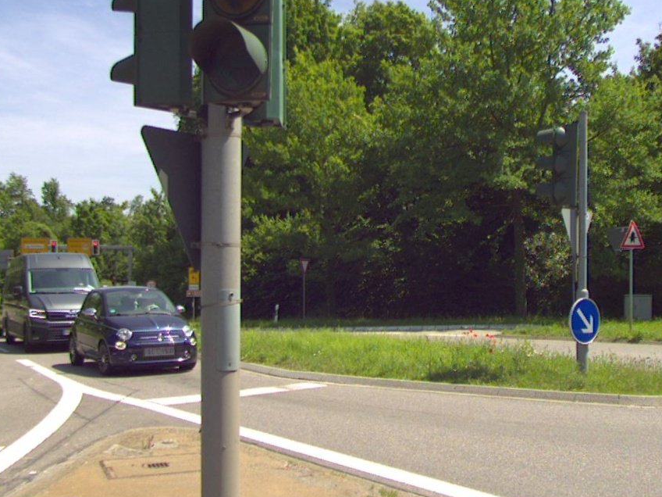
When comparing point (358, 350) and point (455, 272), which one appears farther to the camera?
point (455, 272)

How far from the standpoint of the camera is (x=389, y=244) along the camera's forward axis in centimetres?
4082

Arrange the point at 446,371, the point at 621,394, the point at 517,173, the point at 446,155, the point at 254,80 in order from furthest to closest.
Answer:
1. the point at 446,155
2. the point at 517,173
3. the point at 446,371
4. the point at 621,394
5. the point at 254,80

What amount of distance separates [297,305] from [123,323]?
107ft

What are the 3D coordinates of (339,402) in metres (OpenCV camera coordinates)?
(0.11, 1.79, 9.34)

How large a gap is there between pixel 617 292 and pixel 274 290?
18298 millimetres

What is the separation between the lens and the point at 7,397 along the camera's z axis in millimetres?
10265

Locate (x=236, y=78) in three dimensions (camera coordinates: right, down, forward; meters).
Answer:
(-0.48, -0.82, 3.92)

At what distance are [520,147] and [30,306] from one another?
19.0 meters

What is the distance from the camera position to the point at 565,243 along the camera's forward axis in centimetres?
3769

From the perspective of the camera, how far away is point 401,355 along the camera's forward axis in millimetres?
11917

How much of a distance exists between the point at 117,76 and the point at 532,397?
7.02 m

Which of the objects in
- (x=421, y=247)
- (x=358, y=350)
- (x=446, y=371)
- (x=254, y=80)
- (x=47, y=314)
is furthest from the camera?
(x=421, y=247)

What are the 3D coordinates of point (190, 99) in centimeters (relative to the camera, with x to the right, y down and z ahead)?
(-78, -79, 427)

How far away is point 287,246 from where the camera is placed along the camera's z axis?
45316 millimetres

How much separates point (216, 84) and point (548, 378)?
7.57 m

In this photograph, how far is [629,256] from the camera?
36.0m

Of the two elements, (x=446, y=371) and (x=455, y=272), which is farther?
(x=455, y=272)

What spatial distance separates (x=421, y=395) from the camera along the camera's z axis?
988cm

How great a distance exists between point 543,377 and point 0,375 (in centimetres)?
889

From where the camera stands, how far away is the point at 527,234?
113ft

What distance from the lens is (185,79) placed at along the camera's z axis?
13.1ft

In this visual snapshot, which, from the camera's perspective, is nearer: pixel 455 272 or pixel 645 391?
pixel 645 391
